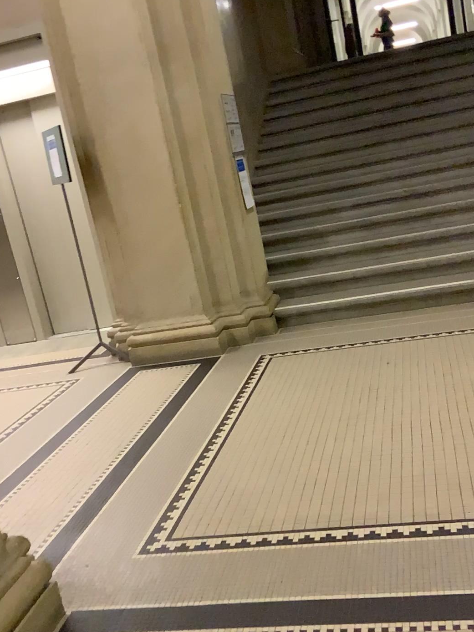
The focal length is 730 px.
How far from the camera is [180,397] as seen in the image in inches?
178

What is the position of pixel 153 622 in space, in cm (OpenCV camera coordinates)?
(-27, 98, 234)

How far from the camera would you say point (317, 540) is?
102 inches

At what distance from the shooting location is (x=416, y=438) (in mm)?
3252

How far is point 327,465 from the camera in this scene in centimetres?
318

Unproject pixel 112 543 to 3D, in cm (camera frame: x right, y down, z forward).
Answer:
(-49, 89, 287)

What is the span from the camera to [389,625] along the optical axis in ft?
6.85

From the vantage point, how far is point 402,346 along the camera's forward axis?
15.2 ft

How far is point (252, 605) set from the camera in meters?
2.32

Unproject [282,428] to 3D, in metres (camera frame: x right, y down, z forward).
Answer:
(0.24, 0.57, 3.71)

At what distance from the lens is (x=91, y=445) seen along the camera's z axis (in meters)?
4.01

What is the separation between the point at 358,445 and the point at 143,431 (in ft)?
4.30

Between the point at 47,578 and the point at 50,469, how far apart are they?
1.35m

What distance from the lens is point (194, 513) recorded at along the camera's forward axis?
298 cm
